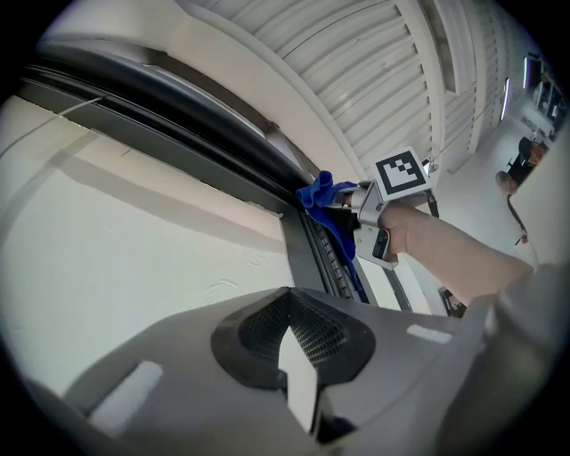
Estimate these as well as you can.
Input: Can you measure the point at x=264, y=153 to the cloth at x=322, y=197 in inches?
Output: 4.8 in
Input: Can you measure the point at x=275, y=298 to the point at x=317, y=223 in inches?
Output: 7.3 in
Input: Can you measure the point at x=297, y=229 to the point at x=216, y=208 in inches?
Output: 6.2 in
Input: Can you measure the point at x=380, y=120 to the point at x=238, y=111 in inches?
Output: 59.1 in
Input: Which one is more in the foreground, the point at x=380, y=120 or the cloth at x=322, y=197?
Output: The cloth at x=322, y=197
